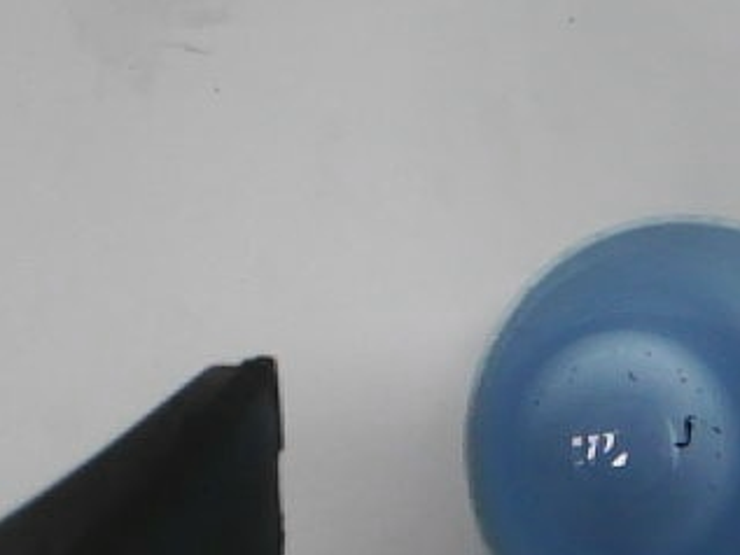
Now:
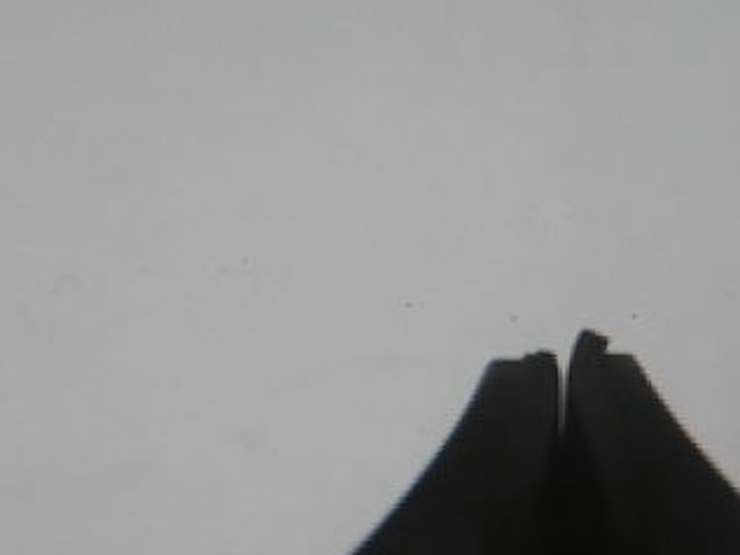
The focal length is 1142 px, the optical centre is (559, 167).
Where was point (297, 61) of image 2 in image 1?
[131, 209]
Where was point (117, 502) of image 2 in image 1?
out of view
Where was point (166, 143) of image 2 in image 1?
out of view
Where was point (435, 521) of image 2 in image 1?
on the gripper
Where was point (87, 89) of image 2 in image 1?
out of view
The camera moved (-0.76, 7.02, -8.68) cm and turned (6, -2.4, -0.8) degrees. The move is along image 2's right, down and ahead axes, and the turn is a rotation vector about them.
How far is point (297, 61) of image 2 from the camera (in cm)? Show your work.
Match in image 1: (131, 209)
Lens distortion: small
Corrected for the turn = (131, 209) rotated by (-6, 2.4, 0.8) degrees = (180, 323)
Disparity in y = 323 - 61 = 262 px
Pixels from centre = 323 - 167 = 156 px
Depth = (focal length × move down - pixels from centre × move ahead) / disparity = (1142 × 7.02 - 156 × (-8.68)) / 262 = (8016.84 - (-1354.08)) / 262 = 9370.92 / 262 = 35.8 cm
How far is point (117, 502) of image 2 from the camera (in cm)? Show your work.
Match in image 1: out of view, so can't triangulate
Depth by eye ≈ 30.9 cm
